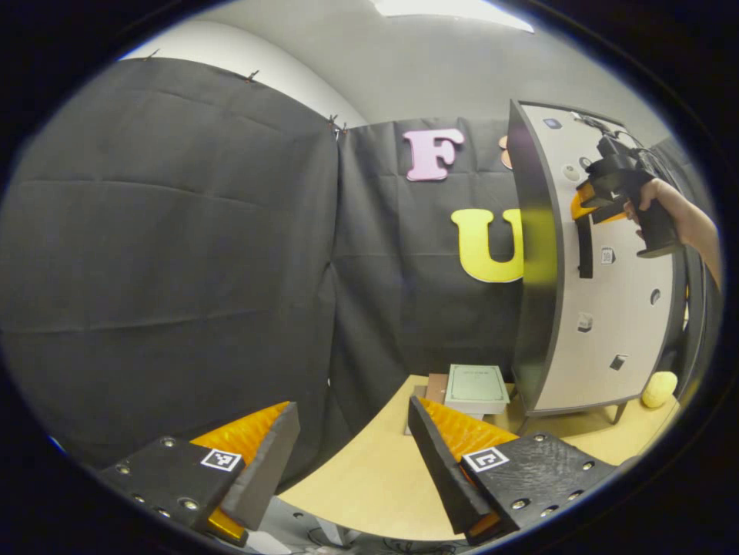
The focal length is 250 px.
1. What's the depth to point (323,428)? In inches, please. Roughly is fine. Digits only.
35
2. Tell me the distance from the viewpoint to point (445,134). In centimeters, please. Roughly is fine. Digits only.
99
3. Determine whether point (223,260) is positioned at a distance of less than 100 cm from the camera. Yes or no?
Yes
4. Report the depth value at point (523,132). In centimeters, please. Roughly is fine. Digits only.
44
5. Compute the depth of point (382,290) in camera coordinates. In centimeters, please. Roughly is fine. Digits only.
100
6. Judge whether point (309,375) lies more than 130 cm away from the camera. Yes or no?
No
